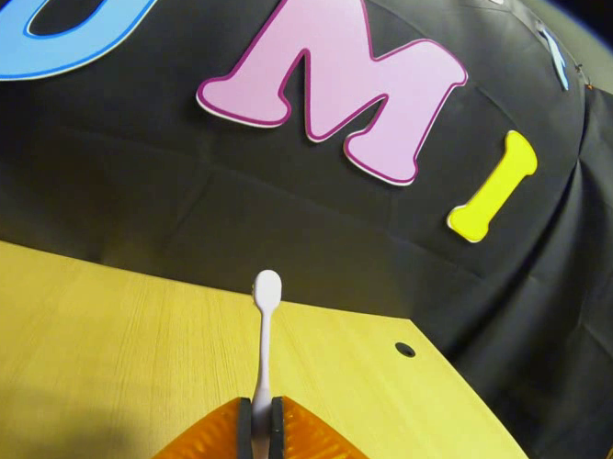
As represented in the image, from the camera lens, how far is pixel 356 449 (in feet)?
0.258

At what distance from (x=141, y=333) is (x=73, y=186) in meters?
0.264

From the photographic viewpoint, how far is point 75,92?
0.247 m

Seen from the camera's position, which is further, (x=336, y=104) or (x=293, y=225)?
(x=293, y=225)

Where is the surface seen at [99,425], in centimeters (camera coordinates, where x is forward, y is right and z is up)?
(16.6, -19.2, -20.6)

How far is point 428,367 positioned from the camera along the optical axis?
0.520 metres

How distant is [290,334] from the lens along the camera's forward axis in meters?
0.461

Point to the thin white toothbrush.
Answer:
(266, 330)

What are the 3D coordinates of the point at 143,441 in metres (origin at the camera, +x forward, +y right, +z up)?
(0.176, -0.149, -0.224)

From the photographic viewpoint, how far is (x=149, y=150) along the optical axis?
0.336 metres

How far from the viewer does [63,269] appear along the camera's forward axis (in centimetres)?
35.2

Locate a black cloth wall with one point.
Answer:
[228,193]

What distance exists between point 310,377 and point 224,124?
413 millimetres

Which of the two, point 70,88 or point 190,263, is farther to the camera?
point 190,263

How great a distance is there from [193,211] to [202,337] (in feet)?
0.685

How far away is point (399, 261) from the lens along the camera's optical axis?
22.13 inches

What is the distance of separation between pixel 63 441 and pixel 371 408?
0.401 meters

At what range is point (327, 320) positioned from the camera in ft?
1.809
